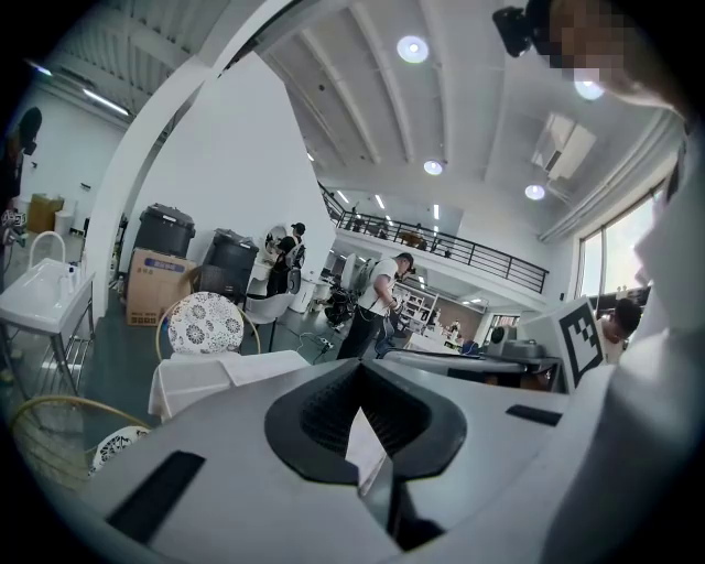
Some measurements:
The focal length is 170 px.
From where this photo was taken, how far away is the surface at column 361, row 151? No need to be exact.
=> 577 cm
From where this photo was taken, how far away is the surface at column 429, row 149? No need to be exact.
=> 480 cm
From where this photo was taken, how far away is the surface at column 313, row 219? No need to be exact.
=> 375 cm
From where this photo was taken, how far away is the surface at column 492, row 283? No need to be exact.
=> 462 cm
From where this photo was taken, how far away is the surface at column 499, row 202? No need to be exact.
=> 464 cm
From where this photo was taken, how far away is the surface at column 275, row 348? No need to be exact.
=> 188 cm
